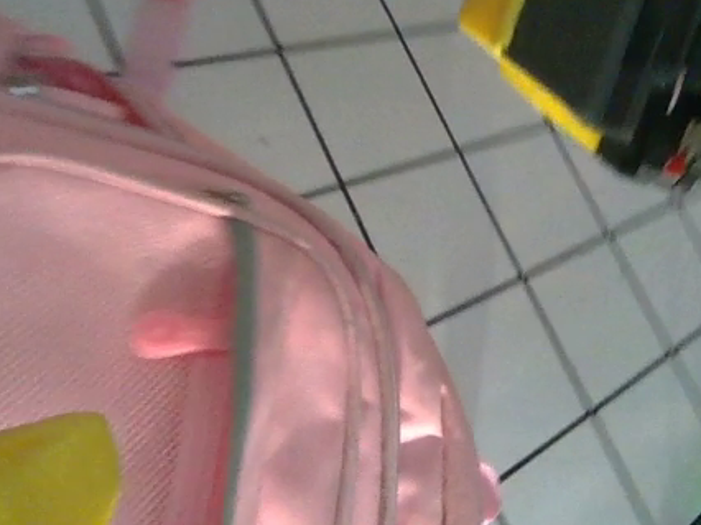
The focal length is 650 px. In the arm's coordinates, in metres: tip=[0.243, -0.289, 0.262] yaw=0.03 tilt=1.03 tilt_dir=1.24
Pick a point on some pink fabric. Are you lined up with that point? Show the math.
Pink fabric: pixel (68, 267)
Spot straight below the gripper: (210, 491)
Gap right in the picture ≈ -0.051 m
Gap up in the picture ≈ 0.061 m
Picture right, in the arm's axes = (cos(yaw), sin(yaw)) = (cos(0.03), sin(0.03)) = (1.000, 0.030)
Picture up, in the arm's axes = (-sin(yaw), cos(yaw)) = (-0.030, 1.000)
Move = gap right · picture right + gap up · picture up = -0.051 · (1.000, 0.030) + 0.061 · (-0.030, 1.000) = (-0.053, 0.059) m
Goal = tip + move = (0.243, -0.289) + (-0.053, 0.059) = (0.190, -0.230) m
Distance to move = √((-0.053)² + 0.059²) = 0.079 m
Lined up (within 0.02 m)? 0.079 ≥ 0.02, so no
